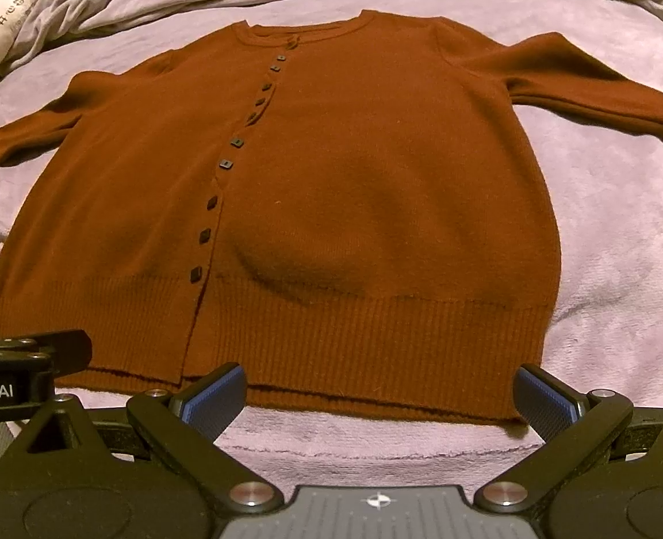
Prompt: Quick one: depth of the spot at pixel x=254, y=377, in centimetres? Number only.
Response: 23.9

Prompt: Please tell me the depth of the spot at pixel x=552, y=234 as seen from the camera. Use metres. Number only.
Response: 0.248

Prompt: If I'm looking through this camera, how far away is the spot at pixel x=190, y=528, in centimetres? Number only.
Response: 4.9

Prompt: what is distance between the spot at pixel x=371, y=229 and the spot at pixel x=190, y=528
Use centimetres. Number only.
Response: 24.7

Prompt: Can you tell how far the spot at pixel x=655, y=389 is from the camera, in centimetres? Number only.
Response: 19.0

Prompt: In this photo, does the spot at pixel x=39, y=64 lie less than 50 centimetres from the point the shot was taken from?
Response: no

